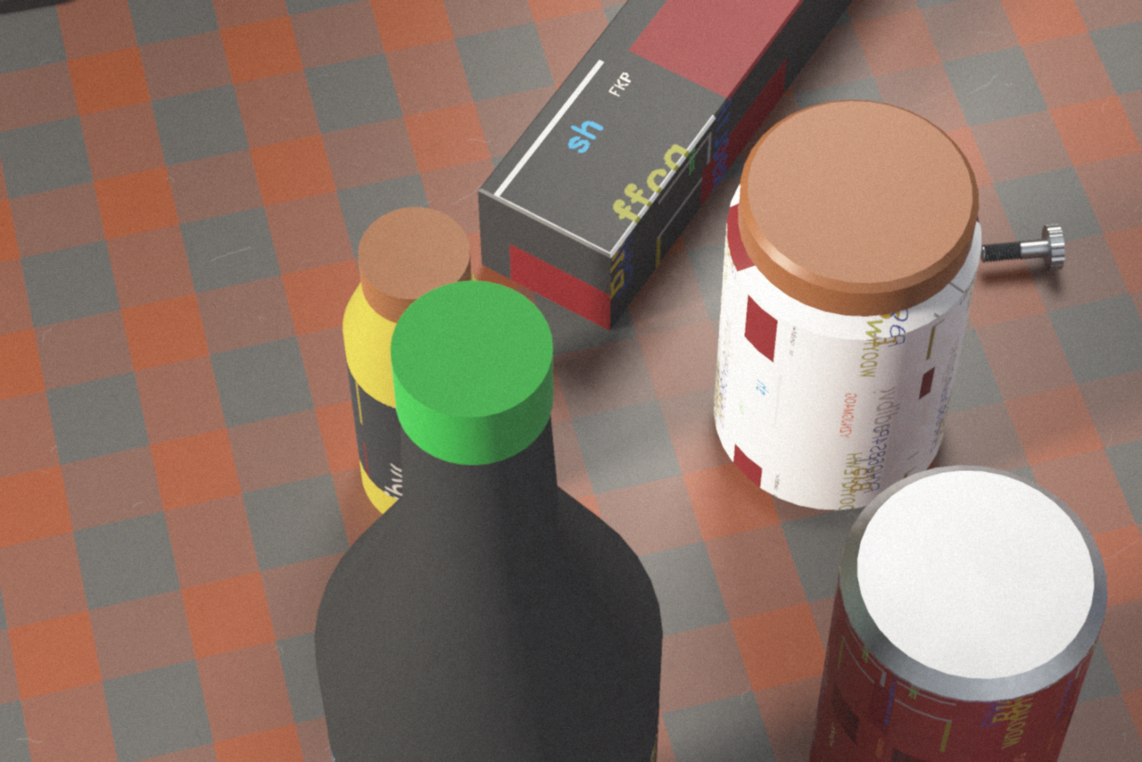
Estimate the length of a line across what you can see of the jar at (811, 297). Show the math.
Real size ~ 6.8 cm
Edges: (723, 280), (964, 328)
Size in the image = sqrt((964 - 723)**2 + (328 - 280)**2) = 246 px
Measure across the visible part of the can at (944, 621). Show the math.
Real size ~ 6.4 cm
Edges: (834, 604), (1095, 645)
Size in the image = sqrt((1095 - 834)**2 + (645 - 604)**2) = 264 px
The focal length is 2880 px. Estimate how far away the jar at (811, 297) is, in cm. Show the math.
Depth = focal length * real size / size in the image = 2880 * 6.8 / 246 = 79.6 cm
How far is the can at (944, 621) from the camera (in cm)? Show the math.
Depth = focal length * real size / size in the image = 2880 * 6.4 / 264 = 69.8 cm
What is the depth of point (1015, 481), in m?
0.721
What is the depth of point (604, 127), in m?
0.882
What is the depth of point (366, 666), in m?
0.603
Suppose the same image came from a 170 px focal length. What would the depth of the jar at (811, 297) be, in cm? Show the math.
Depth = focal length * real size / size in the image = 170 * 6.8 / 246 = 4.7 cm
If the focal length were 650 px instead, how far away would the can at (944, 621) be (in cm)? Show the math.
Depth = focal length * real size / size in the image = 650 * 6.4 / 264 = 15.8 cm
